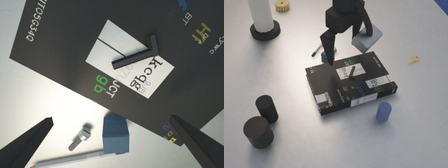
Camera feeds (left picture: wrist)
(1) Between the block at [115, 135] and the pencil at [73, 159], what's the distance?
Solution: My estimate is 9.6 cm.
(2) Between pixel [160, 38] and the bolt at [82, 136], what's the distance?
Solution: My estimate is 13.2 cm.
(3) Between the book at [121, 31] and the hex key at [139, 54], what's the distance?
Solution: My estimate is 2.3 cm.
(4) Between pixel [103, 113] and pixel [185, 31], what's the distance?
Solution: My estimate is 11.7 cm.
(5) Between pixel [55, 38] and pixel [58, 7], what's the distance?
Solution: My estimate is 2.1 cm.
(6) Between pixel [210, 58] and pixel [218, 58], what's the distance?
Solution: My estimate is 0.7 cm.
